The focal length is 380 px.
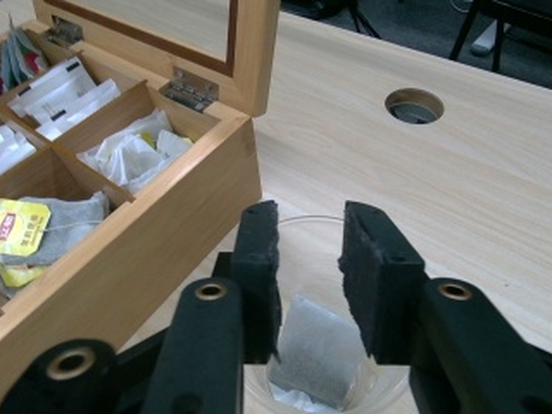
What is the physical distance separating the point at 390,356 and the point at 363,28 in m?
1.776

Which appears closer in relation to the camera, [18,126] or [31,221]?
[31,221]

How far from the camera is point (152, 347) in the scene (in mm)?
68

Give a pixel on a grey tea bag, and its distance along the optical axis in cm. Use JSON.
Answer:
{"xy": [314, 351], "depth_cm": 17.3}

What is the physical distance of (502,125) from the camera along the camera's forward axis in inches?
12.14

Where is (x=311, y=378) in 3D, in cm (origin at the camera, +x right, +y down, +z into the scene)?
(1.7, 8.0, 17.5)

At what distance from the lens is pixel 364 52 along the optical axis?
0.384 metres

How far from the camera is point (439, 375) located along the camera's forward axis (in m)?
0.070

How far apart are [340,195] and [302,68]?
0.165 meters

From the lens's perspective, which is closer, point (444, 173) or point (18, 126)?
point (18, 126)

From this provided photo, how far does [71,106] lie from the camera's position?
0.240 metres

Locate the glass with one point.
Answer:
[309, 223]

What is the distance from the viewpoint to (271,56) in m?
0.203

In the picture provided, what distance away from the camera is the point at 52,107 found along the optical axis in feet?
0.840

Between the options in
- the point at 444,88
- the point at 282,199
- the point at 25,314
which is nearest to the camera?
the point at 25,314

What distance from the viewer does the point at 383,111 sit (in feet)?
1.071

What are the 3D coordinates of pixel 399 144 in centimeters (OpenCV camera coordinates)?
(9.9, -5.1, 30.1)

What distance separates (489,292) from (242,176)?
0.537 ft
